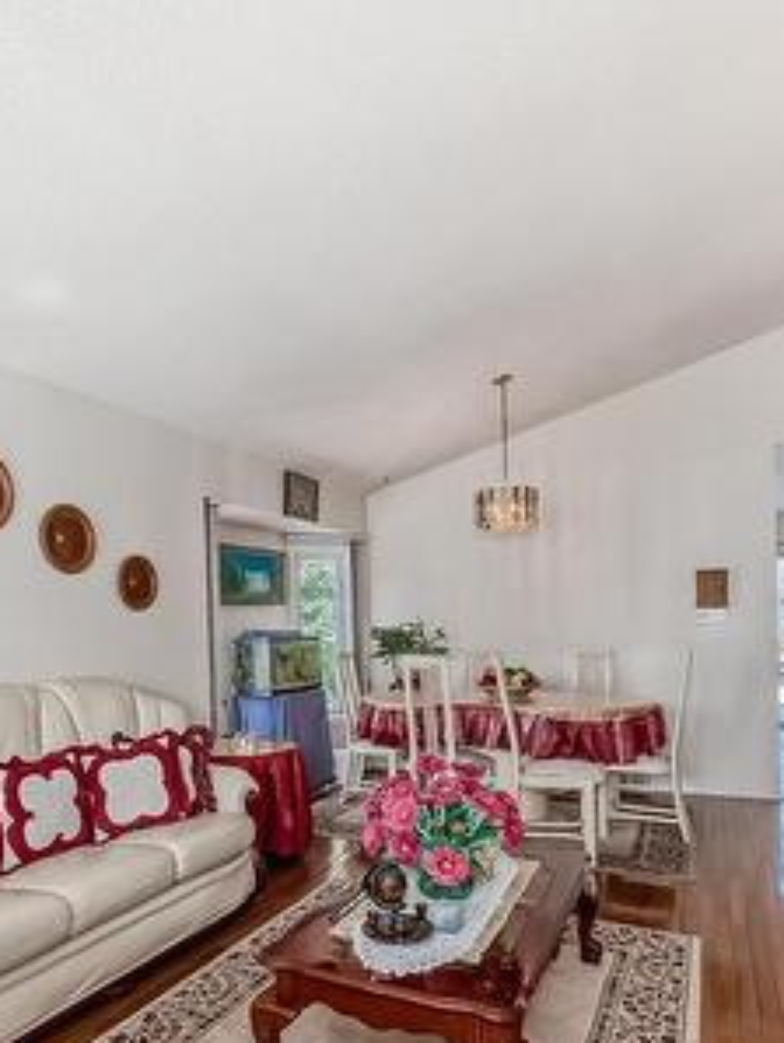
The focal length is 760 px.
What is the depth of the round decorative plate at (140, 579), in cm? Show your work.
Edge pixels: (137, 554), (137, 611)
True size ≈ 29.4 cm
Size in the image = 611 − 554 = 57 px
Distance from the camera = focal length × true size / size in the image = 760 × 29.4 / 57 = 392.0 cm
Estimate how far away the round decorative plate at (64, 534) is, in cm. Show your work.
Edge pixels: (67, 502), (67, 575)
True size ≈ 33.3 cm
Size in the image = 575 − 502 = 73 px
Distance from the camera = focal length × true size / size in the image = 760 × 33.3 / 73 = 346.7 cm
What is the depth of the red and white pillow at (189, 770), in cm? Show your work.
Edge pixels: (184, 727), (210, 812)
True size ≈ 35.3 cm
Size in the image = √((210 − 184)² + (812 − 727)²) = 89 px
Distance from the camera = focal length × true size / size in the image = 760 × 35.3 / 89 = 301.4 cm
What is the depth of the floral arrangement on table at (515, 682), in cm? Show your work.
Edge pixels: (478, 680), (540, 686)
True size ≈ 35.8 cm
Size in the image = √((540 − 478)² + (686 − 680)²) = 62 px
Distance from the camera = focal length × true size / size in the image = 760 × 35.8 / 62 = 438.8 cm
